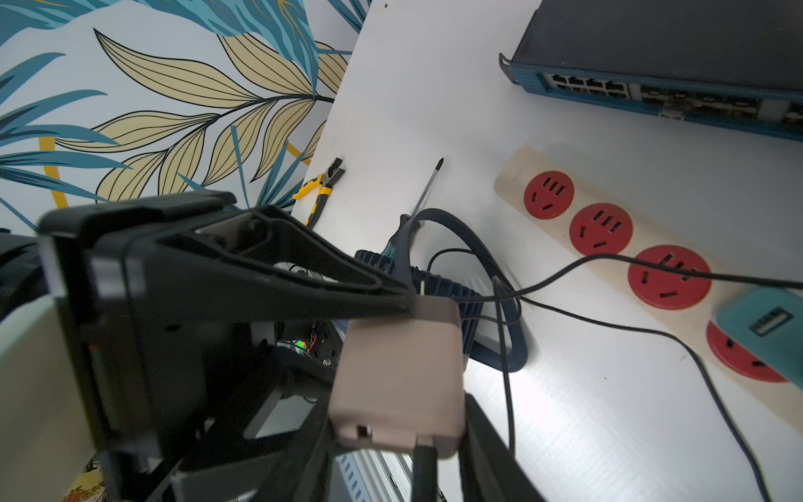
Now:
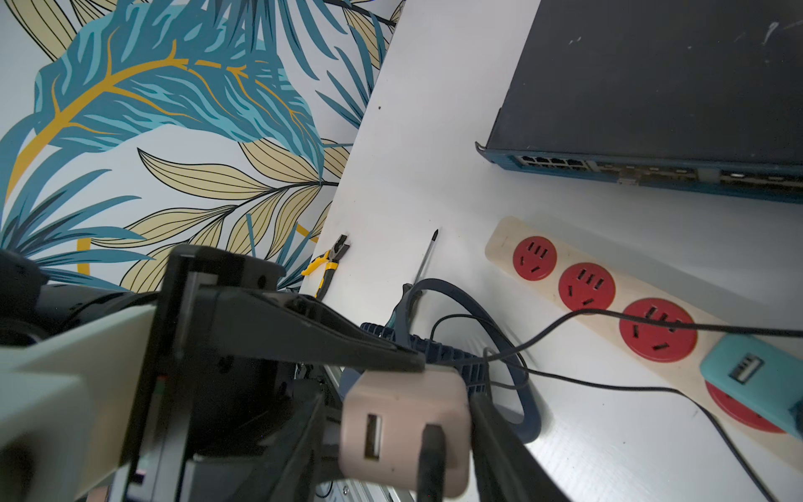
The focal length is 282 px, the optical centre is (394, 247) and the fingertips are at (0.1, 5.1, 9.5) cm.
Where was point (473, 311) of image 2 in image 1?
[473, 247]
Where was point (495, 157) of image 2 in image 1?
[521, 74]
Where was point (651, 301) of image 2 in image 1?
[670, 248]
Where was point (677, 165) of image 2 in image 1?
[740, 94]
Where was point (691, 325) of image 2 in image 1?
[708, 274]
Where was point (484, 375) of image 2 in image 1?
[477, 311]
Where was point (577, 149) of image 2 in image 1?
[622, 69]
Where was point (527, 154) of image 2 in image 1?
[559, 73]
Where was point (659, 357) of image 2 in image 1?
[663, 304]
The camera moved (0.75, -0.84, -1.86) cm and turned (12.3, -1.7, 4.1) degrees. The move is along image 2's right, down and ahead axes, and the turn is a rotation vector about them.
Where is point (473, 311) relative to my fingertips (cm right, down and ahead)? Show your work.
Same point in image 1: (473, 247)
Lens distortion: small
Without the rotation = (473, 247) rotated by (-12.3, 1.7, -4.1) degrees = (486, 302)
Disparity in x = 486 − 473 = 13 px
Pixels from centre = 486 − 394 = 92 px
Depth = (focal length × move right − pixels from centre × move ahead) ÷ disparity = (282 × 0.75 − 92 × (-1.86)) ÷ 13 = (211.5 − (-171.12)) ÷ 13 = 382.62 ÷ 13 = 29.4 cm
Right of the camera ≈ 8.2 cm
Down from the camera ≈ 6.3 cm
From the fingertips = (right, down, depth) − fingertips = (8.2, 6.3, 29.4) − (0.1, 5.1, 9.5) = (8.1, 1.2, 19.9) cm
Between the fingers? no
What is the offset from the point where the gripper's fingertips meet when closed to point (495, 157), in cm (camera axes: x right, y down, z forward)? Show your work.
Same point in image 1: (521, 74)
Lens distortion: small, but non-square pixels can throw off triangulation
Estimated depth ≈ 29.6 cm
Right of the camera ≈ 10.6 cm
Down from the camera ≈ -8.8 cm
From the fingertips = (right, down, depth) − fingertips = (10.6, -8.8, 29.6) − (0.1, 5.1, 9.5) = (10.5, -13.9, 20.1) cm
Between the fingers? no
